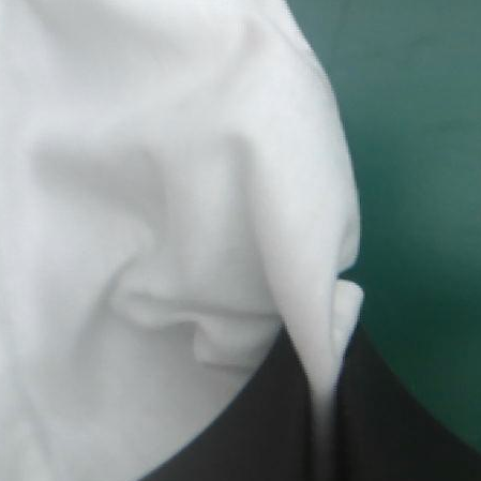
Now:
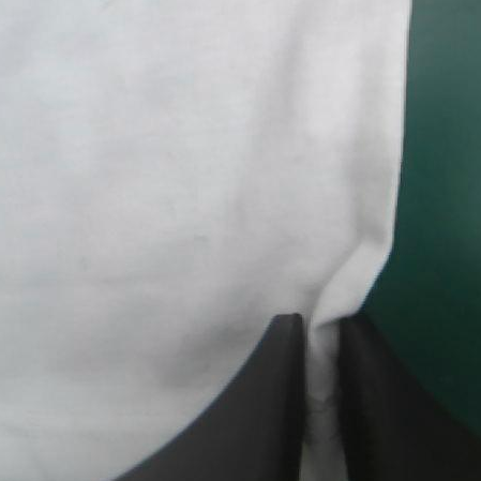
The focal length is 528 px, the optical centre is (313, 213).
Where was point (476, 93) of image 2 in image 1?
[405, 239]
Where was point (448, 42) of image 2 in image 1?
[382, 205]
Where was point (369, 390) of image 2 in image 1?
on the gripper
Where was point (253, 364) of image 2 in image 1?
on the gripper
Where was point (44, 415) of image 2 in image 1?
out of view
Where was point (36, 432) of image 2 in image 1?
out of view
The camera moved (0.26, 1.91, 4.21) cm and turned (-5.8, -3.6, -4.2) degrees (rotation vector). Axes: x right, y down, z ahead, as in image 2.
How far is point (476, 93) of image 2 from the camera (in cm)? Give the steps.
Same point in image 1: (405, 239)
Lens distortion: small
Without the rotation = (405, 239) rotated by (5.8, 3.6, 4.2) degrees = (439, 194)
Disparity in y = 194 − 93 = 101 px
Pixels from centre = 194 − 213 = -19 px
Depth = (focal length × move down − pixels from centre × move ahead) ÷ disparity = (528 × 1.91 − (-19) × 4.21) ÷ 101 = (1008.48 − (-79.99)) ÷ 101 = 1088.47 ÷ 101 = 10.8 cm
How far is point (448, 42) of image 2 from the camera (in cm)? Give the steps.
Same point in image 1: (382, 205)
Lens distortion: small
Without the rotation = (382, 205) rotated by (5.8, 3.6, 4.2) degrees = (419, 157)
Disparity in y = 157 − 42 = 115 px
Pixels from centre = 157 − 213 = -56 px
Depth = (focal length × move down − pixels from centre × move ahead) ÷ disparity = (528 × 1.91 − (-56) × 4.21) ÷ 115 = (1008.48 − (-235.76)) ÷ 115 = 1244.24 ÷ 115 = 10.8 cm
